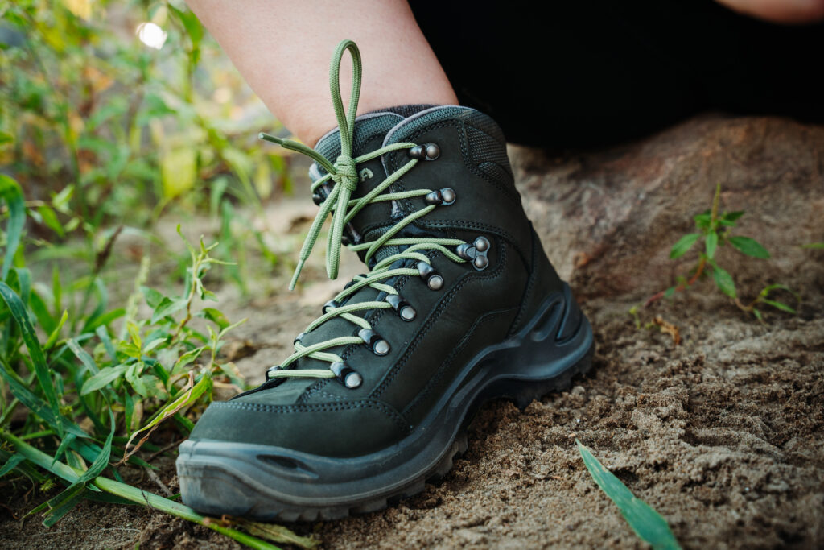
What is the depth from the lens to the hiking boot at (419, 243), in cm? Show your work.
Opposite edges: (342, 41), (342, 517)
Physical size across the line of sight: about 24.7 cm
Size in the image = 517 - 41 = 476 px
Focal length: about 1120 px
Distance = focal length * physical size / size in the image = 1120 * 24.7 / 476 = 58.1 cm
